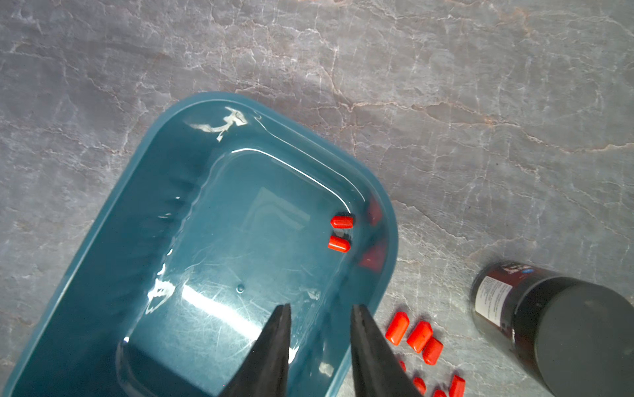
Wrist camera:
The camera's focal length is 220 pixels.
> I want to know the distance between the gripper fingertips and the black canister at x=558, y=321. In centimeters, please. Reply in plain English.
Straight-line range from the fingertips to the black canister at x=558, y=321: 14.6cm.
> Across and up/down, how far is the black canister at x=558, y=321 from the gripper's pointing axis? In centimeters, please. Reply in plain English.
The sideways and vertical offset from the gripper's axis to the black canister at x=558, y=321 is 14.0cm to the right and 3.4cm down.
